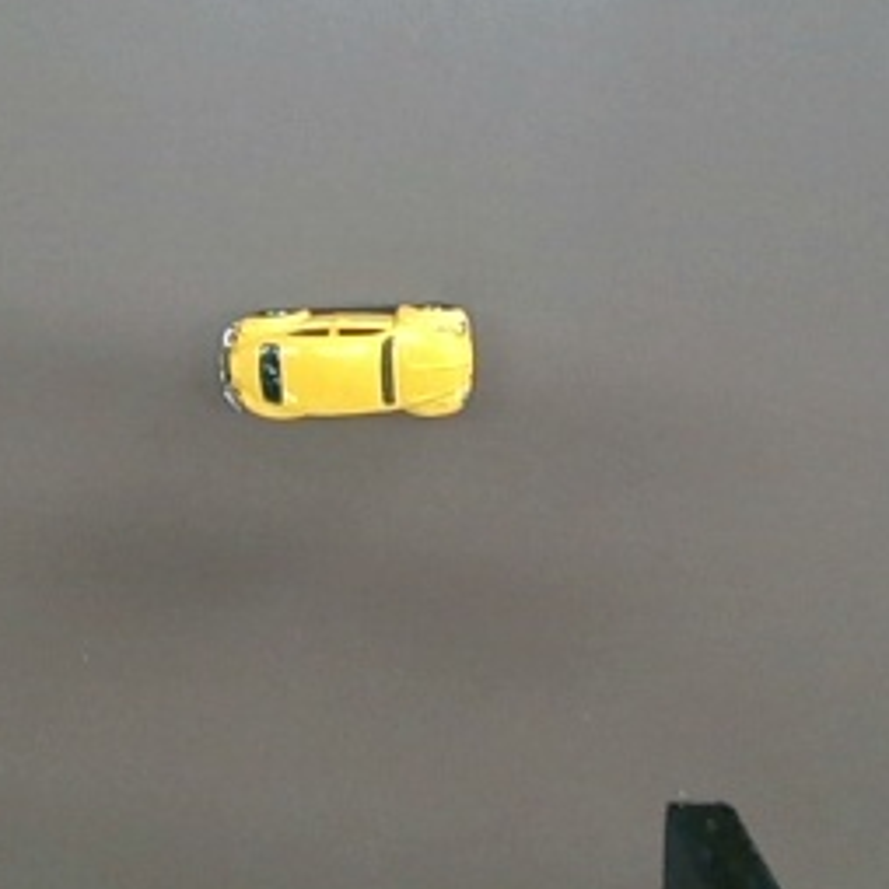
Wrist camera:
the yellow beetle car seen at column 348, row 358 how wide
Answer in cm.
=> 4.5 centimetres
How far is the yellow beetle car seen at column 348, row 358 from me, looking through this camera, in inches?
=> 22.5 inches
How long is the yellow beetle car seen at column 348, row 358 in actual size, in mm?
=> 109 millimetres
